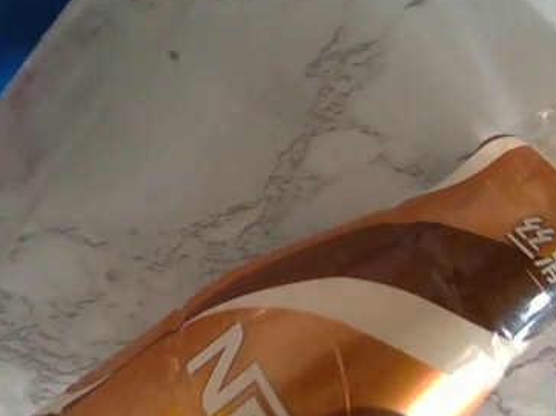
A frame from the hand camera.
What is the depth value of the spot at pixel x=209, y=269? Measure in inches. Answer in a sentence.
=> The distance from the camera to the spot at pixel x=209, y=269 is 6.2in.
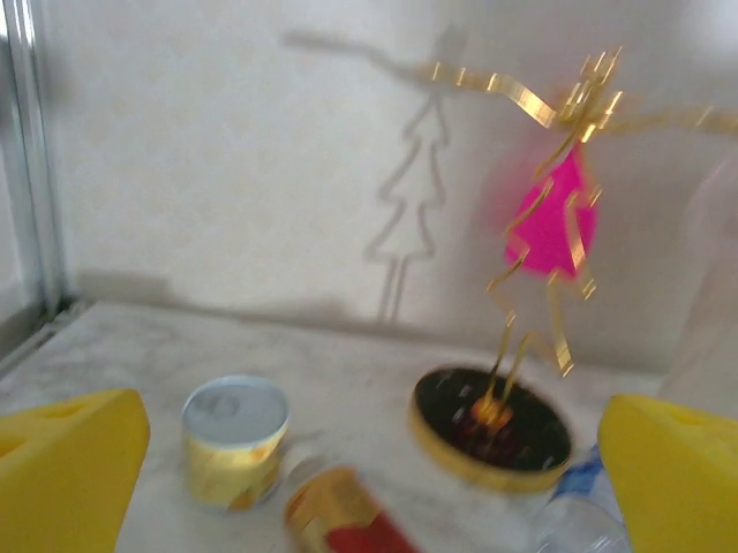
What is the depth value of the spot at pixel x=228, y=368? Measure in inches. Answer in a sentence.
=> The distance from the camera to the spot at pixel x=228, y=368 is 18.2in.
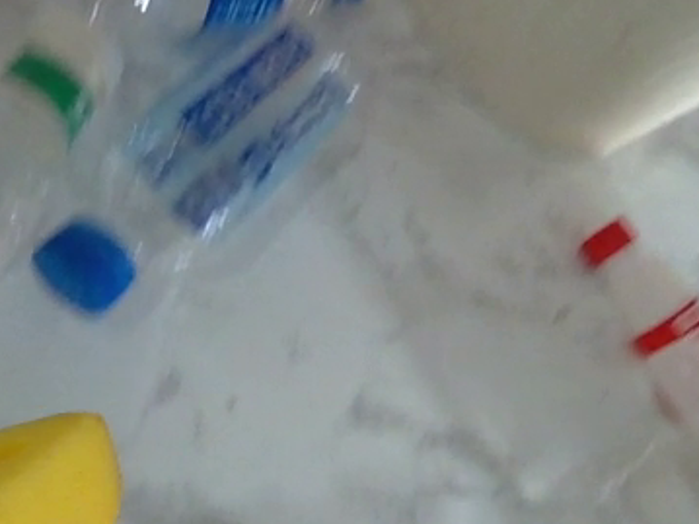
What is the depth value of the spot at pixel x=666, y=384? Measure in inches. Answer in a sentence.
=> The distance from the camera to the spot at pixel x=666, y=384 is 16.5in.
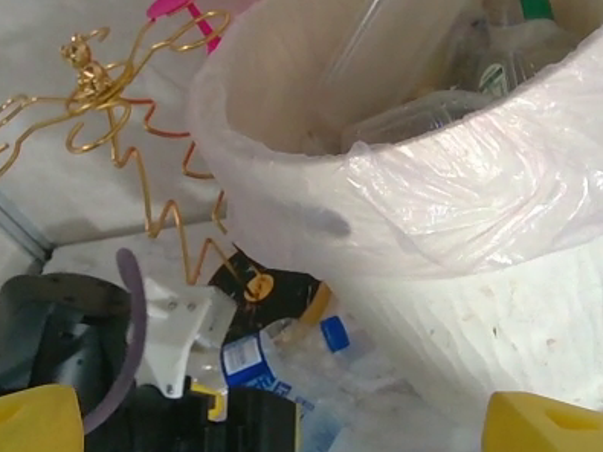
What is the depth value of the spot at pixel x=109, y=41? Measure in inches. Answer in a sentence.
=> The distance from the camera to the spot at pixel x=109, y=41 is 25.3in.
